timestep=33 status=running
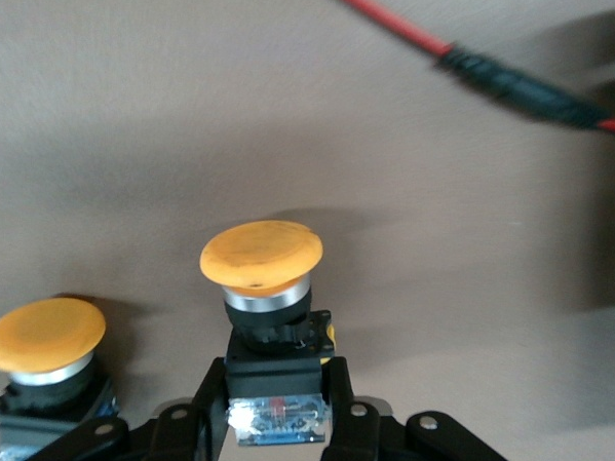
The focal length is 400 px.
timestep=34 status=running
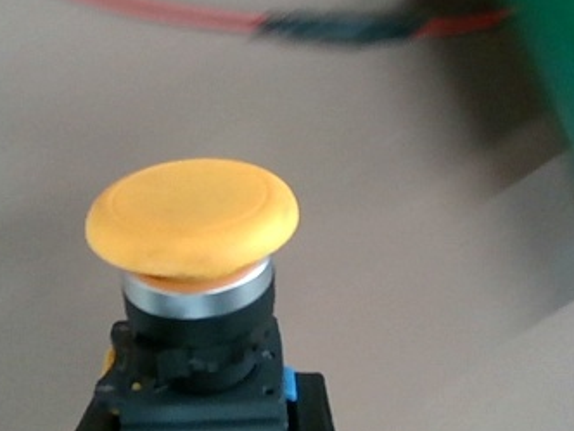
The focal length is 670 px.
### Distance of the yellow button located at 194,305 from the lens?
12.3 centimetres

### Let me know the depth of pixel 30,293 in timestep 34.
26.1 centimetres

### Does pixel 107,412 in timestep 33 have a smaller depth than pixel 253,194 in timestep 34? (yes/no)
no

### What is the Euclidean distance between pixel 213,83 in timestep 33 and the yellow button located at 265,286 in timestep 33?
7.2 centimetres

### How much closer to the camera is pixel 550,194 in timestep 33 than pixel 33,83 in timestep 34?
7.8 centimetres

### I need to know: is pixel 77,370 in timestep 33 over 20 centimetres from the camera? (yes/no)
no

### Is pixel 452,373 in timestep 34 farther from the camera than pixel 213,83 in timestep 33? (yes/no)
yes

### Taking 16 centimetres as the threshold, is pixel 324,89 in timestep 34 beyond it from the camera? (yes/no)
yes

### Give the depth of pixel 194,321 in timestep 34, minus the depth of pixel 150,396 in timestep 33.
-6.3 centimetres

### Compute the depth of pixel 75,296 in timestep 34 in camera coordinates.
26.5 centimetres

